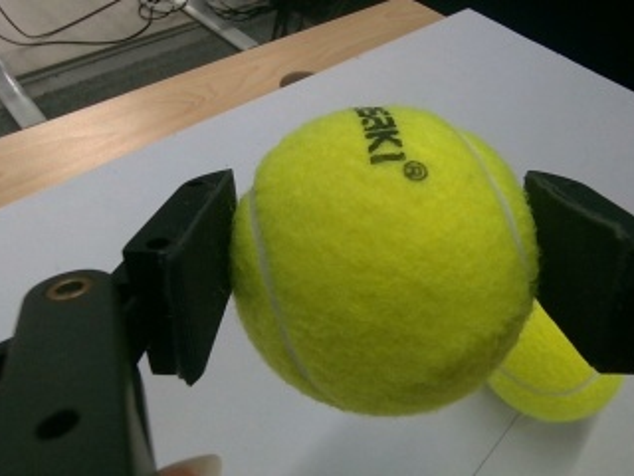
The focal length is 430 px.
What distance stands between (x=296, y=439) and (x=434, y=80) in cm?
34.8

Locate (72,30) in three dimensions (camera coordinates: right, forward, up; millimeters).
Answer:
(-946, 1740, 805)

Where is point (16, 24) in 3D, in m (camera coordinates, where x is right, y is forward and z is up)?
(-1.138, 1.724, 0.812)

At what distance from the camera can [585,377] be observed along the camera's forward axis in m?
0.17

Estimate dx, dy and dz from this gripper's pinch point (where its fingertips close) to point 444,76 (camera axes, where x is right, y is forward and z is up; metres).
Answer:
(0.114, 0.310, 0.156)

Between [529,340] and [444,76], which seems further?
[444,76]

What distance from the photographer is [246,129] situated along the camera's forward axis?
0.35m

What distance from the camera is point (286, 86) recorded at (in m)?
0.43

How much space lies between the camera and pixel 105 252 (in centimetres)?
27.1

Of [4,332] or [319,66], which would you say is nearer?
[4,332]

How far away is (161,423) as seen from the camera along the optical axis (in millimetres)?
210

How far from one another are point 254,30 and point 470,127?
5.567 feet

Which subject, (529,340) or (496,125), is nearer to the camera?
(529,340)

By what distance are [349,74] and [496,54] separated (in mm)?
174

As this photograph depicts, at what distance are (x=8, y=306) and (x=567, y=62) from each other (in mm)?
541

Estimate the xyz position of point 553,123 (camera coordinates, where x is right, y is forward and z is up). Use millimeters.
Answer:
(218, 378, 105)

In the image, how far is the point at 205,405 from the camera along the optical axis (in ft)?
0.71

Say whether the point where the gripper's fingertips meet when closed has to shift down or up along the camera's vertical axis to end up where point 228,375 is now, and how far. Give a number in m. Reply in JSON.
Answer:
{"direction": "down", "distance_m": 0.076}

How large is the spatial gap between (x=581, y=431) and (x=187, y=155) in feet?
1.01

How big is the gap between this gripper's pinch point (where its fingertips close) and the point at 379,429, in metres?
0.14

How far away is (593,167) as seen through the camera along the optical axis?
34.3 centimetres

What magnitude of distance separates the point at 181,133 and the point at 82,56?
1597 mm

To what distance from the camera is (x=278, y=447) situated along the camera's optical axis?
20.4 cm

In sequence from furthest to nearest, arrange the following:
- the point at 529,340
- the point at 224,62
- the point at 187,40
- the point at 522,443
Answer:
the point at 187,40, the point at 224,62, the point at 522,443, the point at 529,340

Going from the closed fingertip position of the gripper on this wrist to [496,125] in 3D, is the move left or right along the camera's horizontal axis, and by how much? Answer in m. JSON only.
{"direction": "right", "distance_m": 0.146}

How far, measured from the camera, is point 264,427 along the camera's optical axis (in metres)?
0.21

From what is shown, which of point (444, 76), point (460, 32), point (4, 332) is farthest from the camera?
point (460, 32)
